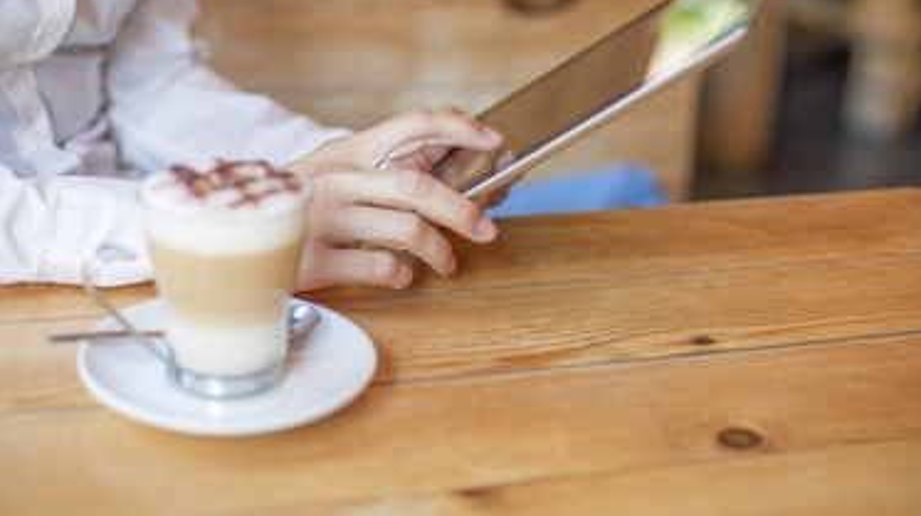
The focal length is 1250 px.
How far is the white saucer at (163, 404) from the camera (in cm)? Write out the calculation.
Edge pixels: (76, 359), (373, 376)
True span across the view ≈ 16.8 cm
Span in pixels = sqrt((373 - 76)^2 + (376 - 359)^2) = 297 px
Depth = focal length * true span / span in pixels = 1250 * 16.8 / 297 = 70.7 cm
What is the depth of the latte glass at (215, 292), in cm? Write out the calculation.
Edge pixels: (225, 161), (225, 397)
True span across the view ≈ 12.6 cm
Span in pixels = 397 - 161 = 236 px
Depth = focal length * true span / span in pixels = 1250 * 12.6 / 236 = 66.7 cm
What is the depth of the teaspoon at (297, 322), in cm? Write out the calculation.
Edge pixels: (47, 336), (305, 333)
True span across the view ≈ 16.0 cm
Span in pixels = sqrt((305 - 47)^2 + (336 - 333)^2) = 258 px
Depth = focal length * true span / span in pixels = 1250 * 16.0 / 258 = 77.5 cm
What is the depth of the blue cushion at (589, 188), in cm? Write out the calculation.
Edge pixels: (488, 210), (668, 198)
True span across the view ≈ 28.3 cm
Span in pixels = sqrt((668 - 488)^2 + (210 - 198)^2) = 180 px
Depth = focal length * true span / span in pixels = 1250 * 28.3 / 180 = 196.5 cm
